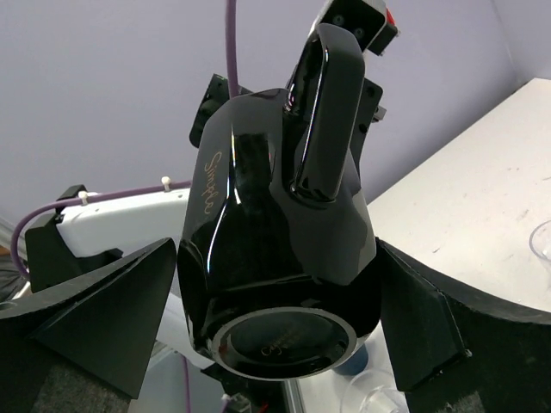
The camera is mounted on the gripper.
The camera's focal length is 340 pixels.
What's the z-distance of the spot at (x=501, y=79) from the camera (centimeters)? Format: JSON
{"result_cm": 73.2}
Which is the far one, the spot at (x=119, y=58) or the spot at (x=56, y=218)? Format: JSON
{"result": "spot at (x=119, y=58)"}
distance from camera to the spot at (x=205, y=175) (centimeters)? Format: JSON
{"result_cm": 13.3}
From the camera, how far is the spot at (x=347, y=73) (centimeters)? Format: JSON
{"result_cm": 11.0}
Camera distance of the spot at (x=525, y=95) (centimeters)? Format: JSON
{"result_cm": 66.9}
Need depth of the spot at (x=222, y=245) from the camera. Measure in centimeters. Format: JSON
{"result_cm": 10.5}
